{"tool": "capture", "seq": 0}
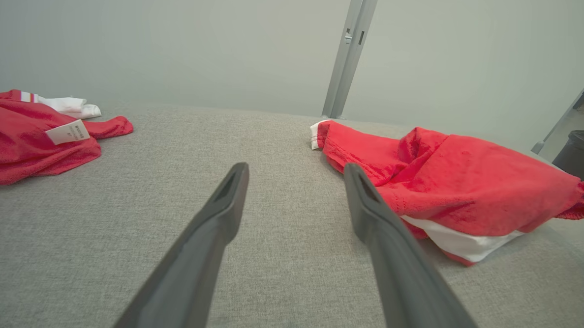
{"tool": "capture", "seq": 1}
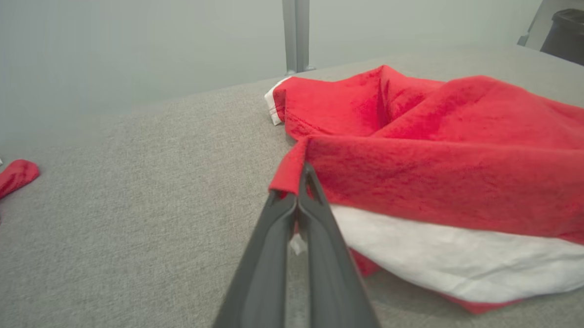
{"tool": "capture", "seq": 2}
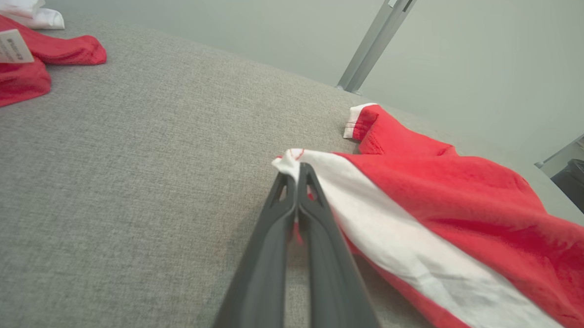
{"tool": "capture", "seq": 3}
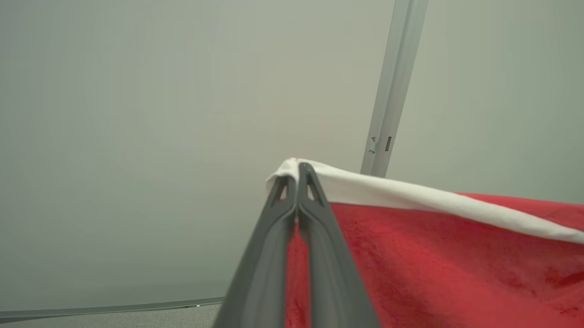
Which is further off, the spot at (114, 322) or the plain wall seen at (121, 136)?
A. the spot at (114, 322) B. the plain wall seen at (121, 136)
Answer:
B
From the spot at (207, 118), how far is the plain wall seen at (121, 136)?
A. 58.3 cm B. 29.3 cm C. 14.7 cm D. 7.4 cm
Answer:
C
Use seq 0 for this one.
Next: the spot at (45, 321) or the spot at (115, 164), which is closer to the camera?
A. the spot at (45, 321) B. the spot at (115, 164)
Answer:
A
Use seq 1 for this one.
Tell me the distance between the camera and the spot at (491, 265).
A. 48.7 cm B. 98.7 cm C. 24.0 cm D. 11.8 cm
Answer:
D
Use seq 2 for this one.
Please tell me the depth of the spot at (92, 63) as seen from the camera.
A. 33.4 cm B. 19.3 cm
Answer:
B
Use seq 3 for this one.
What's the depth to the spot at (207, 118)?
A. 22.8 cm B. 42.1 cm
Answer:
B
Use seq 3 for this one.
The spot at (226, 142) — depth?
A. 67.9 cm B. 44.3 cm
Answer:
B
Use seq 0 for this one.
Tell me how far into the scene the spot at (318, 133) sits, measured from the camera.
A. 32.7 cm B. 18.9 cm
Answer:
A
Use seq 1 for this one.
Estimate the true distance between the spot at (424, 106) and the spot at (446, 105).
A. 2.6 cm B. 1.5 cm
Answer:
B
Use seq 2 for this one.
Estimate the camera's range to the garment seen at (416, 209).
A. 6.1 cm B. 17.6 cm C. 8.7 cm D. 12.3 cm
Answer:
D
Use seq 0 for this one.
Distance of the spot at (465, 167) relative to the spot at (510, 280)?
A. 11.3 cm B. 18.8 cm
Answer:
A
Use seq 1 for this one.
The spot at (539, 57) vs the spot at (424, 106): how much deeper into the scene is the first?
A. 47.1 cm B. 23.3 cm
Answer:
B
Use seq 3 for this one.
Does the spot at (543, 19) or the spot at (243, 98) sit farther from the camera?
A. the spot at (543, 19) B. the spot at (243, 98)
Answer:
A
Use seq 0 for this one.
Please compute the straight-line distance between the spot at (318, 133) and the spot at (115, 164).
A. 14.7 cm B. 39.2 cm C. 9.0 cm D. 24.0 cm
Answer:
D
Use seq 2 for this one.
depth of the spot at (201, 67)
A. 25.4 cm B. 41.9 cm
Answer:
A
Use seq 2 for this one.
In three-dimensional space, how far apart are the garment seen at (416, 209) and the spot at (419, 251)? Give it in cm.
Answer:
2.1 cm
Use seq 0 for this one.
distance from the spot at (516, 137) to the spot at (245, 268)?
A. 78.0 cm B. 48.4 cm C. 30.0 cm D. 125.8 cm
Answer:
D
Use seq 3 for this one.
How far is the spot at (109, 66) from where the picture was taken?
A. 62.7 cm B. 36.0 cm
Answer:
B
